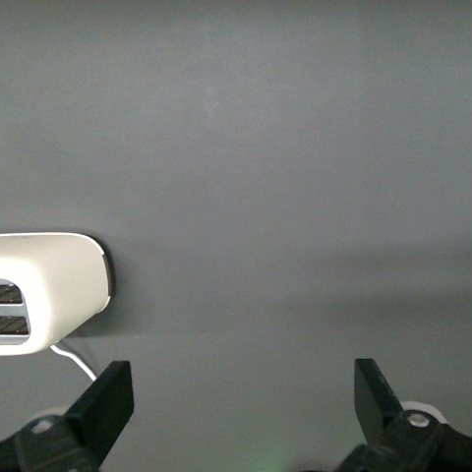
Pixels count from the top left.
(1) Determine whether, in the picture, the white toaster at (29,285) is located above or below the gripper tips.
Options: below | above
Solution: above
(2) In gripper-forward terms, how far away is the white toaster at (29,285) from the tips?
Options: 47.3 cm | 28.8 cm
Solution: 28.8 cm
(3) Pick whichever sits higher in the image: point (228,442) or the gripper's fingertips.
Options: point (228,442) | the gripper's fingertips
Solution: the gripper's fingertips
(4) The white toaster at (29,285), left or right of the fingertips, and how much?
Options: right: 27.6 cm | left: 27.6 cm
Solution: left: 27.6 cm
